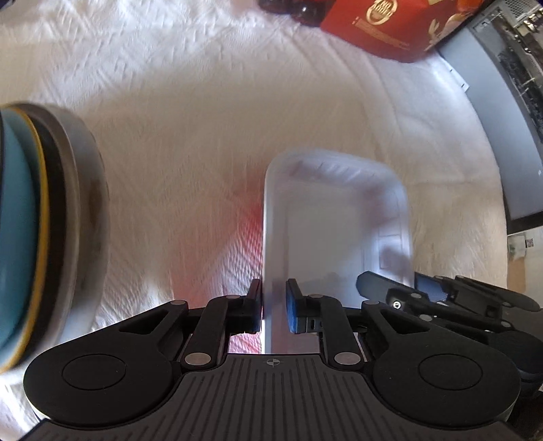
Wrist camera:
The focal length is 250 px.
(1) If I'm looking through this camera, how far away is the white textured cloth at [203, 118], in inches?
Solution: 7.3
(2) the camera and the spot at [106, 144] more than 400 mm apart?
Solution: No
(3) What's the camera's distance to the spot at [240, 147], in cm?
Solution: 19.0
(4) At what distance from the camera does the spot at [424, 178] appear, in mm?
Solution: 246
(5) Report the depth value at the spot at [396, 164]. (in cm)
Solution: 23.6
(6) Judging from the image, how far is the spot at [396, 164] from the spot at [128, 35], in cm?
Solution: 31.4
